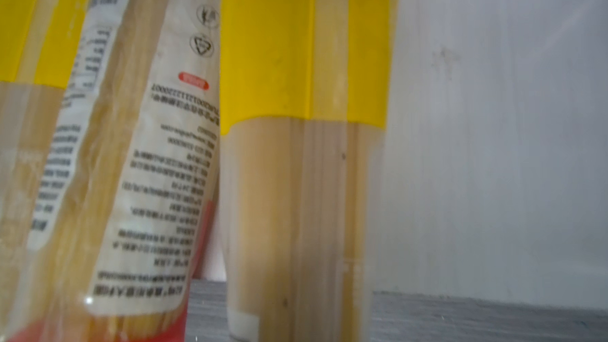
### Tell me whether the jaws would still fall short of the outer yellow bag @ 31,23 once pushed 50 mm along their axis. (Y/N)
Y

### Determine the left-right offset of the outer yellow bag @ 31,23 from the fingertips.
left: 136 mm

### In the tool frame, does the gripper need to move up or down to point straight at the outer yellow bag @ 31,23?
up

